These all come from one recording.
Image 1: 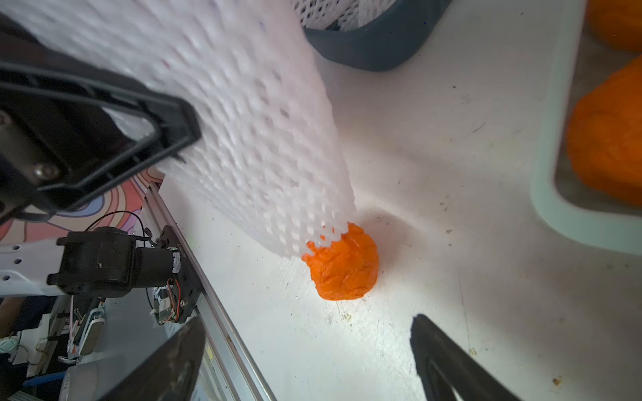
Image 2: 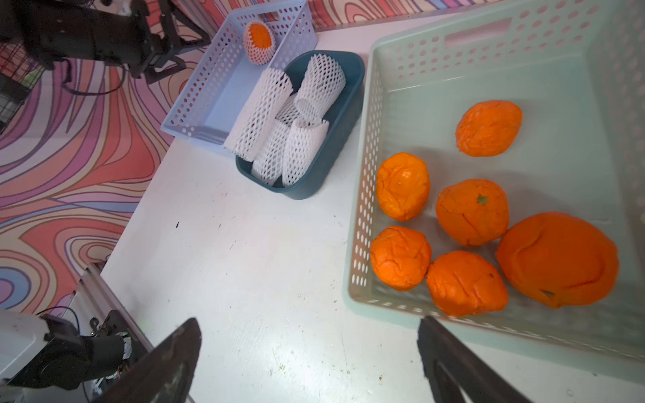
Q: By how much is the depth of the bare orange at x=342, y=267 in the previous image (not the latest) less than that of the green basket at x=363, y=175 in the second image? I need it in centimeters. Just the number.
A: 11.9
